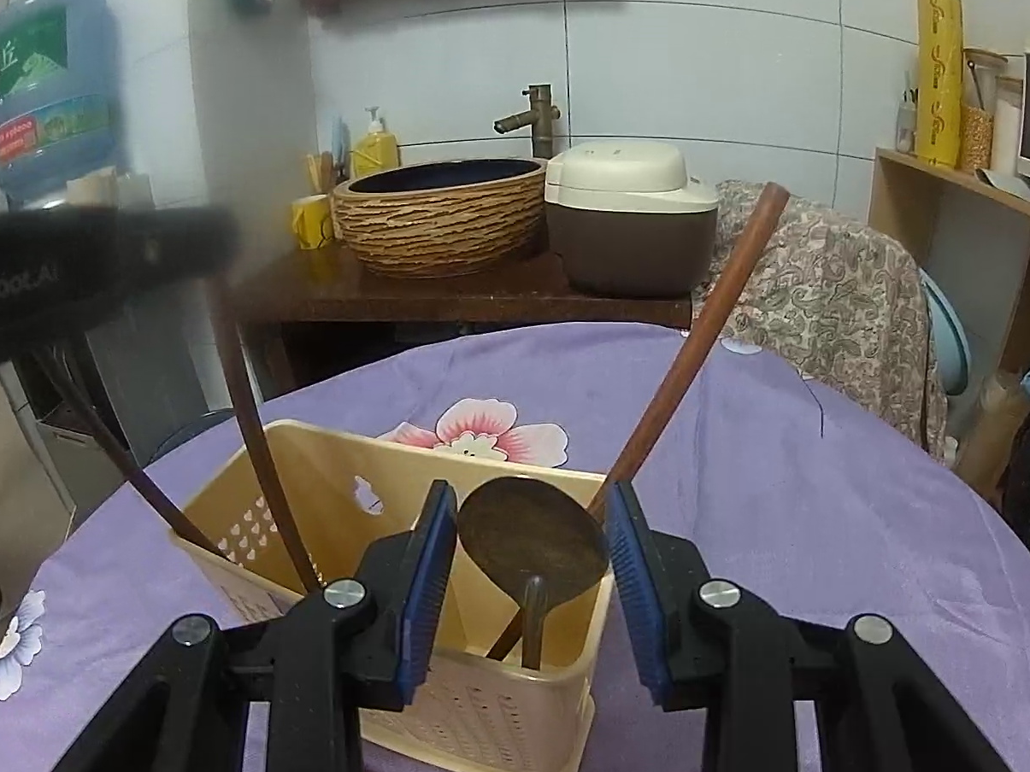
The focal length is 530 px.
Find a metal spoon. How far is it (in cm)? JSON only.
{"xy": [528, 533], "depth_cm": 11.5}
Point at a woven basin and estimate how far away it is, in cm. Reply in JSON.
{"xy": [443, 217], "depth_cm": 71.5}
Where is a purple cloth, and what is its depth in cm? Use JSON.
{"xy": [798, 494], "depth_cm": 33.6}
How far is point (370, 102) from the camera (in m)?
1.04
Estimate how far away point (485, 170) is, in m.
0.99
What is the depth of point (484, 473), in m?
0.17
